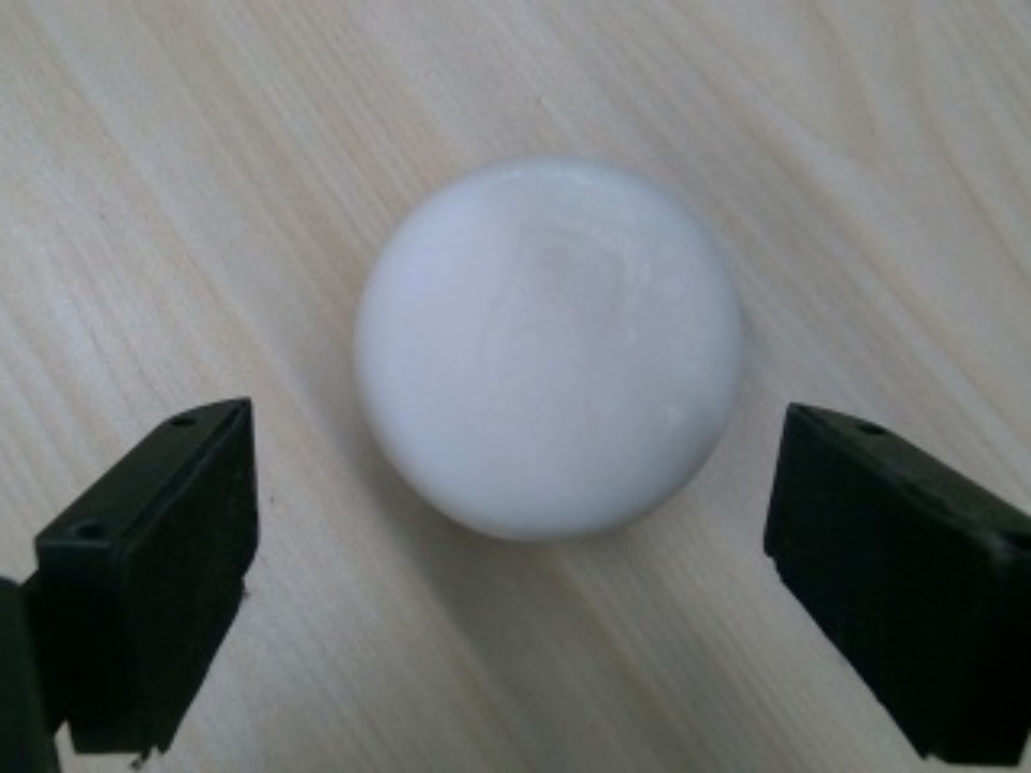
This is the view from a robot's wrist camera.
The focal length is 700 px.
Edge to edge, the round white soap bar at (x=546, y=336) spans 0.062 m.
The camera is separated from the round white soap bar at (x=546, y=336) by 0.111 m.
